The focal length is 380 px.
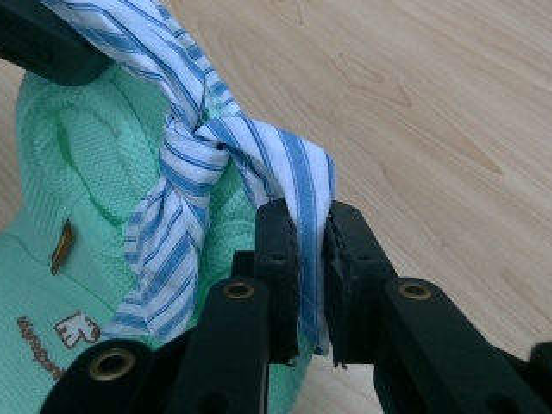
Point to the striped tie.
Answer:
(194, 147)

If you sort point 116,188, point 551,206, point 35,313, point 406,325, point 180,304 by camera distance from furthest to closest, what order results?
point 551,206
point 35,313
point 116,188
point 180,304
point 406,325

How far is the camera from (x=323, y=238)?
0.086 metres

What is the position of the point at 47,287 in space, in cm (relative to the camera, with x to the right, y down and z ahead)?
(-12.2, 4.3, 19.7)

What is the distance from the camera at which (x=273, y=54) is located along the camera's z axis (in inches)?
10.29

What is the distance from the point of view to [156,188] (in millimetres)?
97

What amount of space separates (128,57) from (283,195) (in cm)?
4.9

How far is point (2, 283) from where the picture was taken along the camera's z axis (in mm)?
197

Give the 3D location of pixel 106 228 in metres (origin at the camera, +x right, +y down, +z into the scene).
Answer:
(-0.059, 0.008, 0.130)

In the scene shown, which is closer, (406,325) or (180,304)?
(406,325)

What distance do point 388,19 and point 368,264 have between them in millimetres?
256

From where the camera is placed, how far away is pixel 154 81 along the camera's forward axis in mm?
89

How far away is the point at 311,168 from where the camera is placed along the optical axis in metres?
0.081

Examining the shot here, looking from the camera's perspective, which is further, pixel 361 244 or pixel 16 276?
pixel 16 276

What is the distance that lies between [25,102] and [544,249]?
26.6 cm

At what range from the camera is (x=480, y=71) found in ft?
0.846

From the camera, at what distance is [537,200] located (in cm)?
22.8

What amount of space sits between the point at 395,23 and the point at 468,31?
0.171 ft
